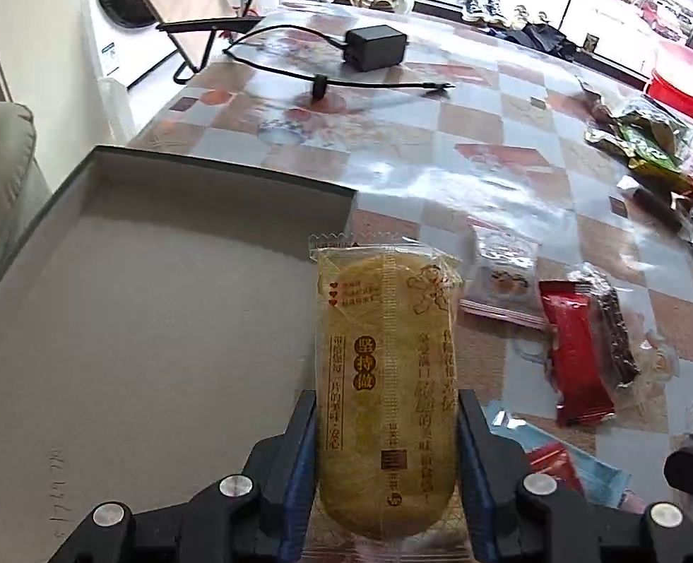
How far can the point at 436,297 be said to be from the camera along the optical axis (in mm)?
114

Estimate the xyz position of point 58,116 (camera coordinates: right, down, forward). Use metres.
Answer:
(-0.665, -0.378, 0.782)

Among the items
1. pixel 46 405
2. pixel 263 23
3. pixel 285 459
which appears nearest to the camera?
pixel 285 459

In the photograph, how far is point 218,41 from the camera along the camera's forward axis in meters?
0.89

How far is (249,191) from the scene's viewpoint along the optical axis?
282 mm

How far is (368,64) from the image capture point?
1.424ft

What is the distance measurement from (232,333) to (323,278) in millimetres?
134

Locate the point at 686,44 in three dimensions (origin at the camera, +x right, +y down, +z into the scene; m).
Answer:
(1.528, -1.132, 1.314)

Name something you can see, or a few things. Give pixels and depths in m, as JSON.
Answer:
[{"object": "long yellow cake packet", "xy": [386, 378], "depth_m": 0.107}, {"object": "grey box", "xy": [128, 322], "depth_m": 0.235}]

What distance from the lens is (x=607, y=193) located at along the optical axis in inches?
13.92

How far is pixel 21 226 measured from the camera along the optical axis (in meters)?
0.49

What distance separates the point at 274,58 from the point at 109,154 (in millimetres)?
245

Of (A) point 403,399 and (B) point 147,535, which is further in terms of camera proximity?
(A) point 403,399

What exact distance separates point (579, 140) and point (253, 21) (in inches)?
27.92

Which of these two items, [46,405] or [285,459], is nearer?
[285,459]

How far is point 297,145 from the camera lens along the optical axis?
0.35m

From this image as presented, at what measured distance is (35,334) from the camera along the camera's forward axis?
0.722ft

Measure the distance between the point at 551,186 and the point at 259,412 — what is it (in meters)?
0.30
